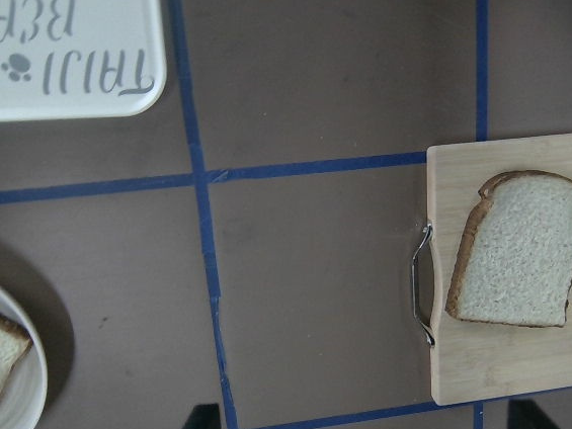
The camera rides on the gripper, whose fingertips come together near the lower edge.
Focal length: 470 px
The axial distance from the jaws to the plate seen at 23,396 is 22.7 centimeters.
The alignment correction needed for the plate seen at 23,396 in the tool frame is 26.9 centimeters left and 9.9 centimeters down.
